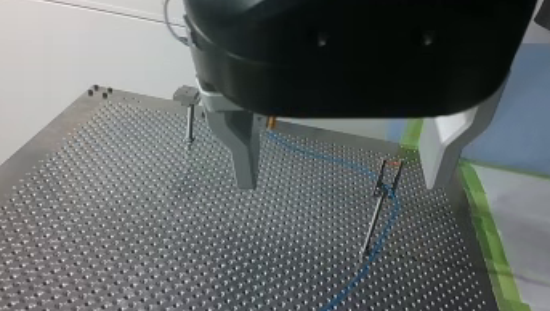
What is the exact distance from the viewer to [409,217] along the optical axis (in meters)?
0.848

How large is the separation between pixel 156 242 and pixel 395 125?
77.8 cm

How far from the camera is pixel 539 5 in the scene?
151.7cm

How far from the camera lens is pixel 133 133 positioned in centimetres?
95.4

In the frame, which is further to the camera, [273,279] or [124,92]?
[124,92]

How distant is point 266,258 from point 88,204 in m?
0.282

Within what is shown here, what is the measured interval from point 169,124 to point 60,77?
789mm

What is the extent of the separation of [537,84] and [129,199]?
44.34 inches

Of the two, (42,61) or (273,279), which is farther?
(42,61)

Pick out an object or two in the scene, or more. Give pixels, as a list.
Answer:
- blue cable (395, 205)

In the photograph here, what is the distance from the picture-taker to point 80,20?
1506 millimetres

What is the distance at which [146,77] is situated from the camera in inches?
61.97

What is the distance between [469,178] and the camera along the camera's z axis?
3.285 ft

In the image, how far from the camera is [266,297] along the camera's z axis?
2.107 feet

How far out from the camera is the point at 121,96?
3.539 feet

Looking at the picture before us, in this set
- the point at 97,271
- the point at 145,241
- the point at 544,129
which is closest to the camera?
the point at 97,271

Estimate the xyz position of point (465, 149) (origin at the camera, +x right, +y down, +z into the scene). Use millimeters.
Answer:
(489, -14, 1225)

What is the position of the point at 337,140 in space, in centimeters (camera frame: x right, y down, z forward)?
(13.6, -3.3, 105.6)
